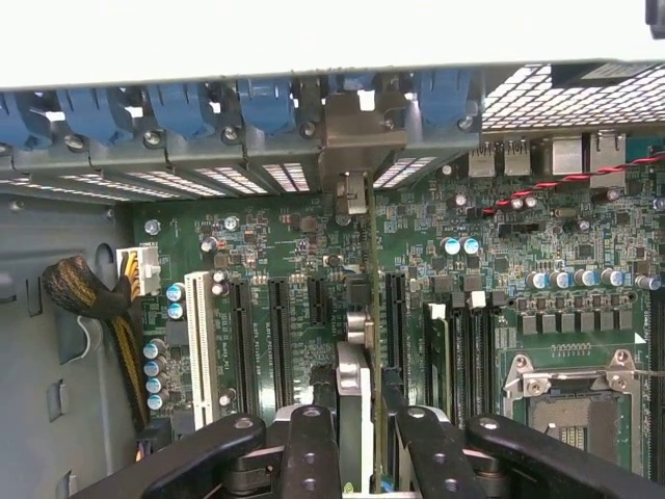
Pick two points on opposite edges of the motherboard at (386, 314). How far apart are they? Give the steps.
Actual size ≈ 27.4 cm
Opposite edges: (143, 309), (650, 320)
Size in pixels = √((650 - 143)² + (320 - 309)²) = 507 px
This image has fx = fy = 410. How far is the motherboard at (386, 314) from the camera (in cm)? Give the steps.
Depth = focal length · actual size / size in pixels = 410 · 27.4 / 507 = 22.2 cm
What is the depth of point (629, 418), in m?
0.223
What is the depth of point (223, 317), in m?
0.216
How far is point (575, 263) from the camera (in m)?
0.218
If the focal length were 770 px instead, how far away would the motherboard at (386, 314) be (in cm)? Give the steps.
Depth = focal length · actual size / size in pixels = 770 · 27.4 / 507 = 41.6 cm
